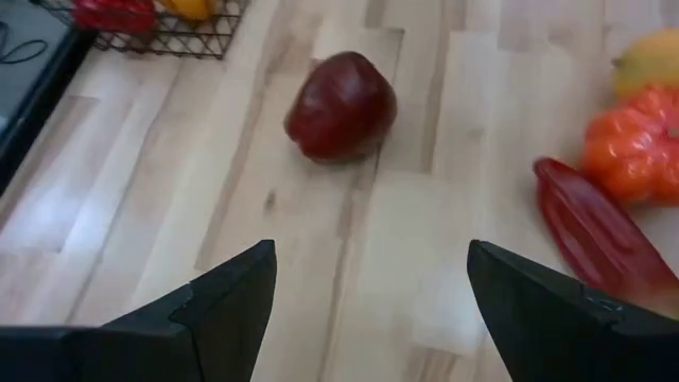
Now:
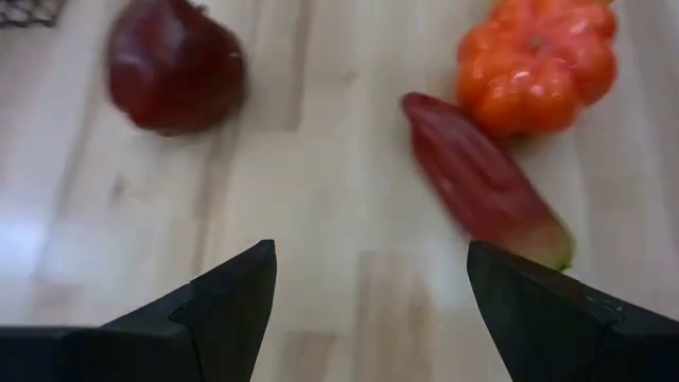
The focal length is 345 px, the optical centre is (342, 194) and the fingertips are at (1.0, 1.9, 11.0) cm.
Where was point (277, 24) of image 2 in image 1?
[414, 79]
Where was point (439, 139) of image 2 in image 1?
[569, 201]
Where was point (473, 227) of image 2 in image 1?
[595, 282]
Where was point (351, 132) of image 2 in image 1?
[479, 182]
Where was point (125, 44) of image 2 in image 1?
[314, 89]
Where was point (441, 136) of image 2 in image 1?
[571, 198]
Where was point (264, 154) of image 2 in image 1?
[401, 190]
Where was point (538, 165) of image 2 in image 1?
[659, 234]
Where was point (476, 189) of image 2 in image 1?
[604, 249]
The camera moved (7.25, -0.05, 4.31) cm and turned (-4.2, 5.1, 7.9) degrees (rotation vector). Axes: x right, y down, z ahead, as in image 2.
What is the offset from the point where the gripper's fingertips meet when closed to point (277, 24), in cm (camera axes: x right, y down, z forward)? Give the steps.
Match in image 1: (414, 79)
Lens distortion: small
Corrected for the turn = (414, 79) rotated by (4.2, -5.1, -7.9) degrees = (366, 45)
Disparity in x = 366 − 277 = 89 px
Pixels from centre = 366 − 342 = 24 px
Depth = (focal length × move right − pixels from centre × move ahead) ÷ disparity = (345 × 7.25 − 24 × 4.31) ÷ 89 = (2501.25 − 103.44) ÷ 89 = 2397.81 ÷ 89 = 26.9 cm
Right of the camera = (x − centre x) × depth ÷ focal length = (277 − 342) × 26.9 ÷ 345 = -5.1 cm
Down from the camera = (y − centre y) × depth ÷ focal length = (24 − 194) × 26.9 ÷ 345 = -13.3 cm
From the fingertips = (right, down, depth) − fingertips = (-5.1, -13.3, 26.9) − (1.0, 1.9, 11.0) = (-6.1, -15.2, 15.9) cm
Is that point where the fingertips would close? no
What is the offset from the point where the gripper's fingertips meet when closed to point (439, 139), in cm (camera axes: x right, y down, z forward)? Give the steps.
Match in image 1: (569, 201)
Lens distortion: small
Corrected for the turn = (569, 201) rotated by (4.2, -5.1, -7.9) degrees = (525, 148)
Disparity in x = 525 − 439 = 86 px
Pixels from centre = 525 − 342 = 183 px
Depth = (focal length × move right − pixels from centre × move ahead) ÷ disparity = (345 × 7.25 − 183 × 4.31) ÷ 86 = (2501.25 − 788.73) ÷ 86 = 1712.52 ÷ 86 = 19.9 cm
Right of the camera = (x − centre x) × depth ÷ focal length = (439 − 342) × 19.9 ÷ 345 = 5.6 cm
Down from the camera = (y − centre y) × depth ÷ focal length = (139 − 194) × 19.9 ÷ 345 = -3.2 cm
From the fingertips = (right, down, depth) − fingertips = (5.6, -3.2, 19.9) − (1.0, 1.9, 11.0) = (4.6, -5.1, 8.9) cm
Is that point where the fingertips would close? no
